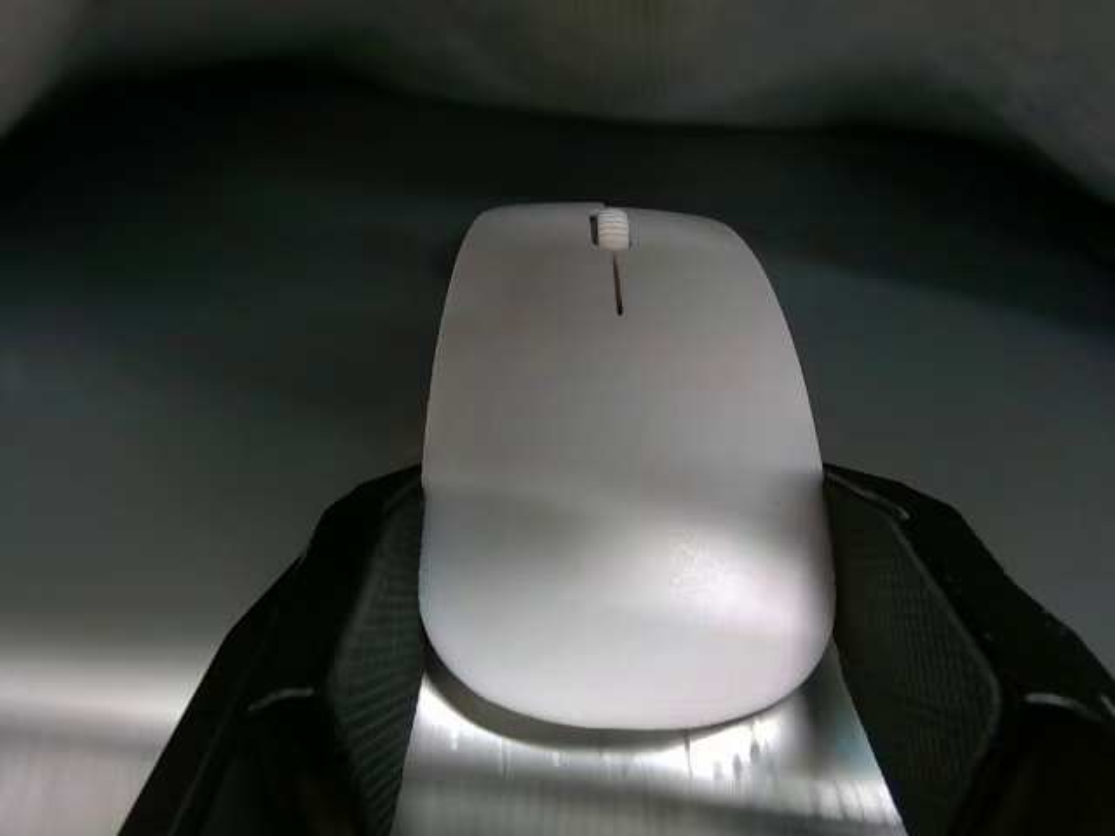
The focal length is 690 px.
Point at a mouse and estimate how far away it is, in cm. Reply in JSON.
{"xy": [624, 573], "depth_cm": 8.2}
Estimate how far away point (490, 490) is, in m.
0.09
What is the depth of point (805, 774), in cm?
8.7
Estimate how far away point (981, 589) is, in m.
0.07
